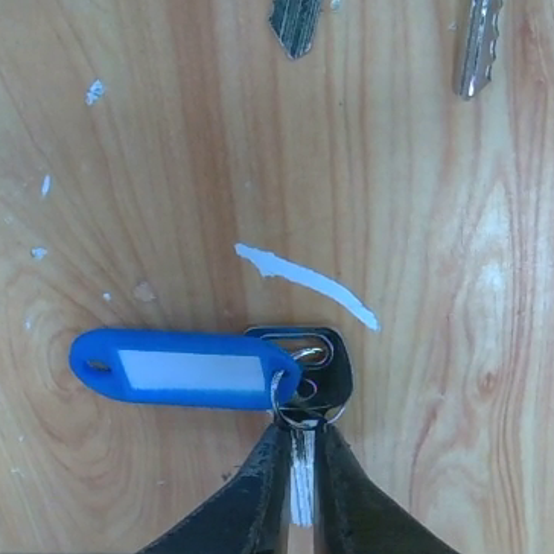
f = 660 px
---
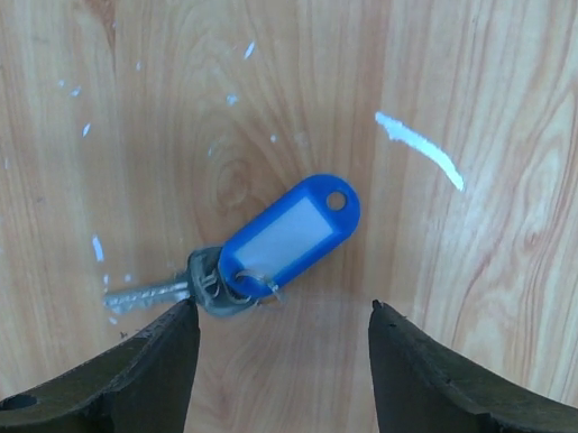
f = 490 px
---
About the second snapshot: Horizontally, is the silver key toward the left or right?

left

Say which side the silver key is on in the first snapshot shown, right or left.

right

